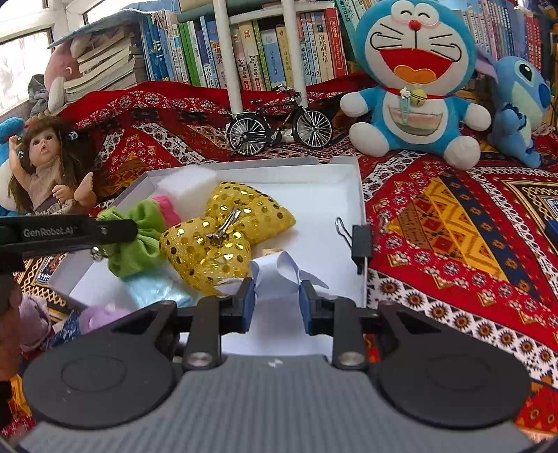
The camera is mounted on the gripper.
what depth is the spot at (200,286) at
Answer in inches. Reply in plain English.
Measured from the camera, the spot at (200,286) is 7.0in away.
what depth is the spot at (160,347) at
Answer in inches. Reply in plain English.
Measured from the camera, the spot at (160,347) is 2.5in away.
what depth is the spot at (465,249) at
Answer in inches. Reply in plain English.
Measured from the camera, the spot at (465,249) is 7.5in away.
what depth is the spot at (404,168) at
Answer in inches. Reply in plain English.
Measured from the camera, the spot at (404,168) is 12.1in away.
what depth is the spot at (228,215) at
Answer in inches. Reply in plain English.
Measured from the camera, the spot at (228,215) is 8.4in away.
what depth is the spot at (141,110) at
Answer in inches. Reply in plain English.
Measured from the camera, the spot at (141,110) is 15.3in away.
